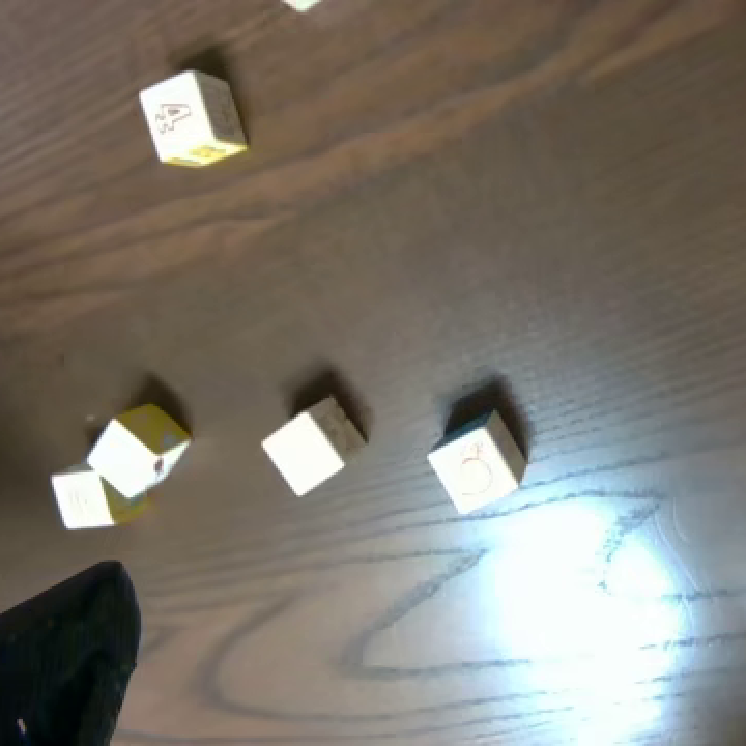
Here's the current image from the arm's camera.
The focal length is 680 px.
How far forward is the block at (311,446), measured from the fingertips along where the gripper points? Roughly 0.189 m.
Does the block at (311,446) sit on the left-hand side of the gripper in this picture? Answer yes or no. Yes.
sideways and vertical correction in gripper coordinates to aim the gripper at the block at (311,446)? 0.066 m left; 0.086 m down.
